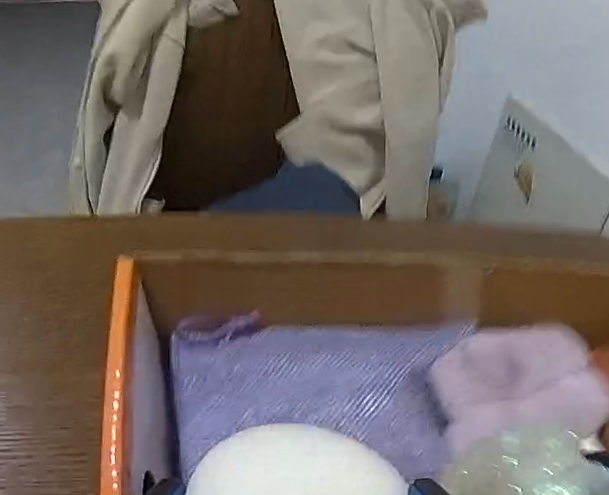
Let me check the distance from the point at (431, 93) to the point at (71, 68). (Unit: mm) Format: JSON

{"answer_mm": 2306}

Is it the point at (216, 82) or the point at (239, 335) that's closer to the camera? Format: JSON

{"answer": "point at (239, 335)"}

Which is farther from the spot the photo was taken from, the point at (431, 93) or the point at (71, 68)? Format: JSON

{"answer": "point at (71, 68)"}

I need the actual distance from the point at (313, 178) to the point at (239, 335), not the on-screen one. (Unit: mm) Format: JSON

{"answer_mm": 581}

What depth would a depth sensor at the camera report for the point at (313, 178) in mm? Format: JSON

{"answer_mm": 819}

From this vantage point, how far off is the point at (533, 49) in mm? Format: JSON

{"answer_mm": 1264}

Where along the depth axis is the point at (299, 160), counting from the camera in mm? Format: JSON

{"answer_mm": 882}

